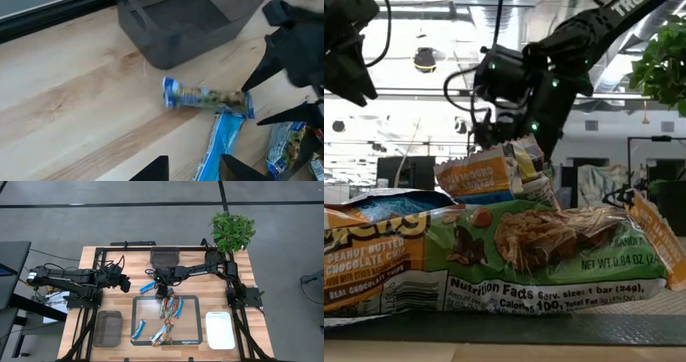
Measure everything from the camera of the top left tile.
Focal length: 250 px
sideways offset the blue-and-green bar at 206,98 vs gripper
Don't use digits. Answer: three centimetres to the right
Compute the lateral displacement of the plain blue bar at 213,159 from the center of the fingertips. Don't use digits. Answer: four centimetres to the right
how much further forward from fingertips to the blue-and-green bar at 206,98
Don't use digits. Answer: twenty-two centimetres
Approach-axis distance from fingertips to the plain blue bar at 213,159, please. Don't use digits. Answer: sixteen centimetres
